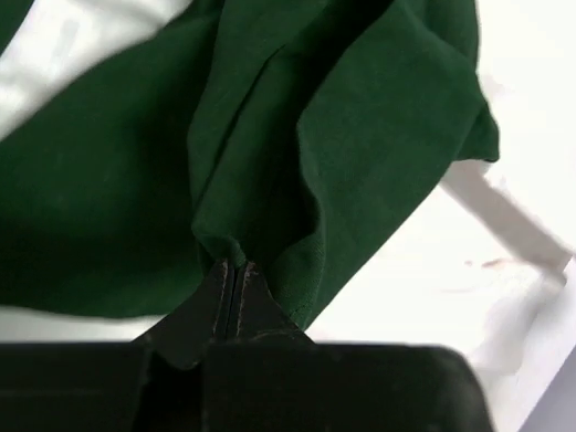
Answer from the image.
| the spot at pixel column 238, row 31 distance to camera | 0.18 m |
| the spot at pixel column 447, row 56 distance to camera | 0.21 m |
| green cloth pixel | column 274, row 150 |
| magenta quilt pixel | not in this picture |
